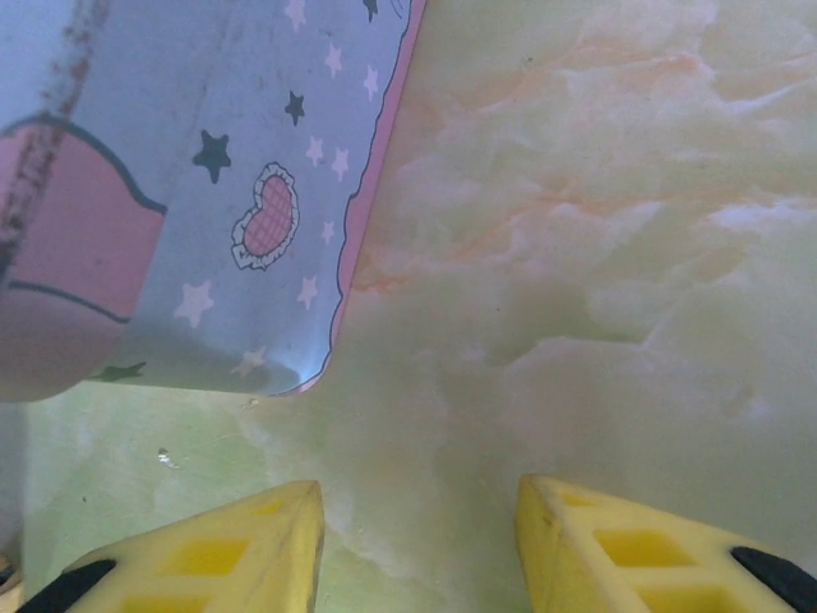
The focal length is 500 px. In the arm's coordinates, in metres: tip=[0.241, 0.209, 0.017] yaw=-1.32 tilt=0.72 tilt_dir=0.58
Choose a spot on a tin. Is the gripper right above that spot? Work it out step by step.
Tin: pixel (190, 190)
Where the gripper would land: (431, 497)
Offset right in the image ≈ -0.017 m
Offset up in the image ≈ 0.044 m
Image right, in the arm's axes = (cos(yaw), sin(yaw)) = (cos(-1.32), sin(-1.32)) = (0.248, -0.969)
Image up, in the arm's axes = (-sin(yaw), cos(yaw)) = (0.969, 0.248)
Move = offset right × image right + offset up × image up = -0.017 × (0.248, -0.969) + 0.044 × (0.969, 0.248) = (0.038, 0.027) m
New position = tip + move = (0.241, 0.209) + (0.038, 0.027) = (0.279, 0.236) m
Length of the move = √(0.038² + 0.027²) = 0.047 m
Lined up (within 0.02 m)? 0.047 ≥ 0.02, so no
